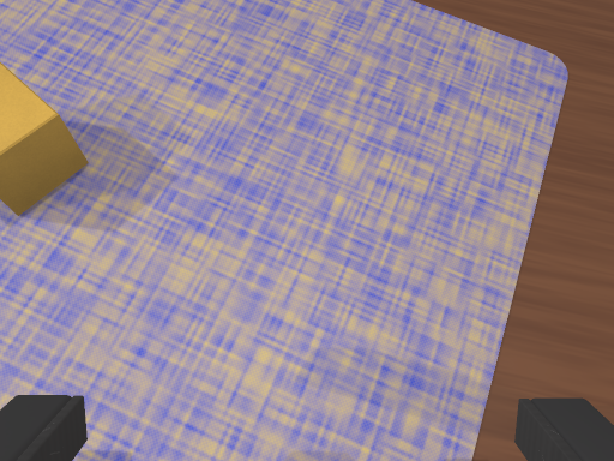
Prompt: Could you figure out which of the spot at pixel x=109, y=408 and the spot at pixel x=245, y=40 is farther away?
Response: the spot at pixel x=245, y=40

Prompt: In this image, is the block located at x=31, y=145 over 98 millimetres away from the camera? Write 1 for yes and 0 for no.
Response: 1

Prompt: I'm wondering how far the block located at x=31, y=145 is from the spot at pixel x=216, y=426. Use mm. Roughly is fine.
Response: 117 millimetres

